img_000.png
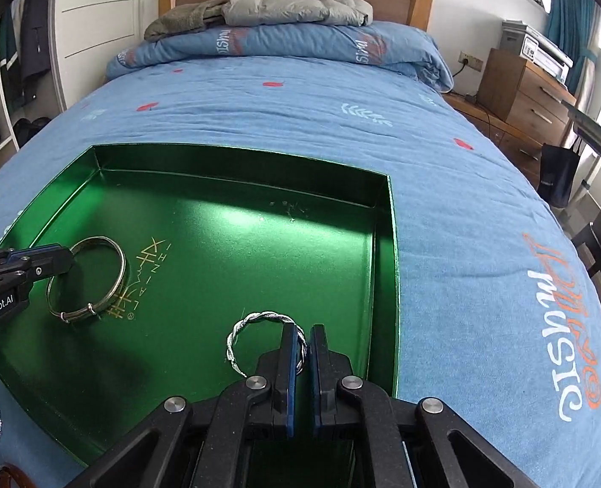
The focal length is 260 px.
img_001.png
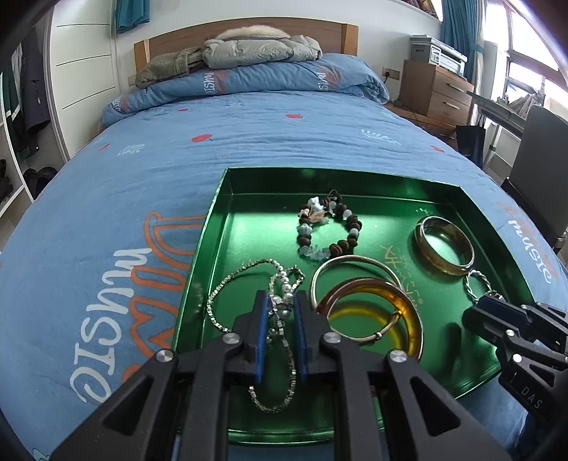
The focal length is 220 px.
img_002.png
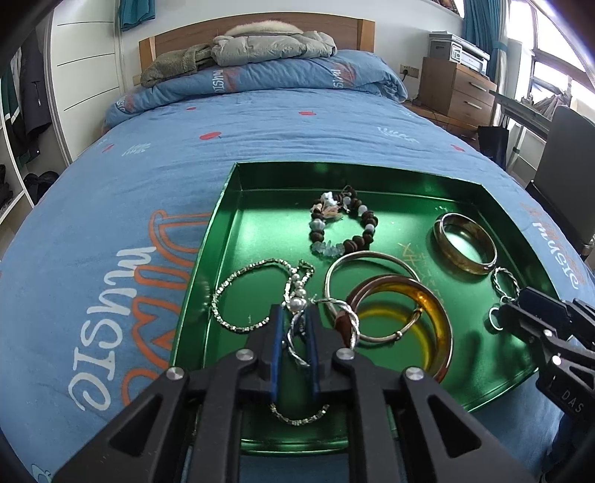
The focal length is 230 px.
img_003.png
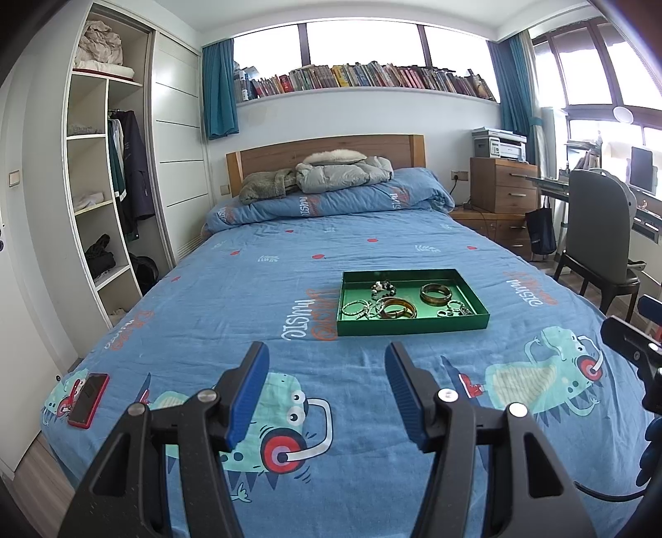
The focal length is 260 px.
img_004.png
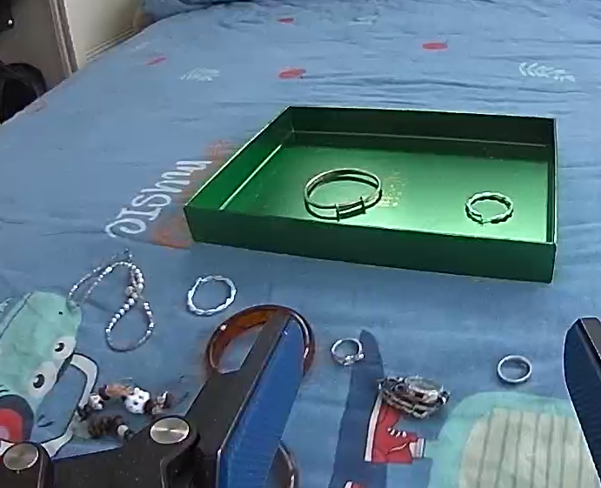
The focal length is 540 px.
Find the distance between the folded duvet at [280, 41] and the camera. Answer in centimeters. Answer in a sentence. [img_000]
The distance between the camera and the folded duvet at [280, 41] comes out to 78.8 cm.
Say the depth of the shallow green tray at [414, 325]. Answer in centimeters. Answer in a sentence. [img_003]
The estimated depth of the shallow green tray at [414, 325] from the camera is 43.8 cm.
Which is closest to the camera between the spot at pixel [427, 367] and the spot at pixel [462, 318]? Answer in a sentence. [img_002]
In the depth comparison of the spot at pixel [427, 367] and the spot at pixel [462, 318], the closer one is the spot at pixel [427, 367].
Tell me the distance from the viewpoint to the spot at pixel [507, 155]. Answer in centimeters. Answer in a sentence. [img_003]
Relative to the camera, the spot at pixel [507, 155] sits at a depth of 146.6 cm.
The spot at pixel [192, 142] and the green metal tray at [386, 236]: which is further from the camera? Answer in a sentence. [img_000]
Of the spot at pixel [192, 142] and the green metal tray at [386, 236], the one with the larger depth is the spot at pixel [192, 142].
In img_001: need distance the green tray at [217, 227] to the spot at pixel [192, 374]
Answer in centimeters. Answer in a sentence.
The distance from the green tray at [217, 227] to the spot at pixel [192, 374] is 12.6 cm.
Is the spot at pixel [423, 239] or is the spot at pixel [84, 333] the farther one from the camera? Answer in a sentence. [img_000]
From the camera's viewpoint, the farther of the spot at pixel [423, 239] and the spot at pixel [84, 333] is the spot at pixel [423, 239].
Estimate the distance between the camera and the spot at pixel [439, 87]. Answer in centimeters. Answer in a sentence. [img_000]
From where the picture was taken, the spot at pixel [439, 87] is about 86.3 cm away.
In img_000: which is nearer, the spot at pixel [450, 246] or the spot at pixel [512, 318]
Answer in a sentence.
The nearer to the camera, of the spot at pixel [450, 246] and the spot at pixel [512, 318], is the spot at pixel [512, 318].
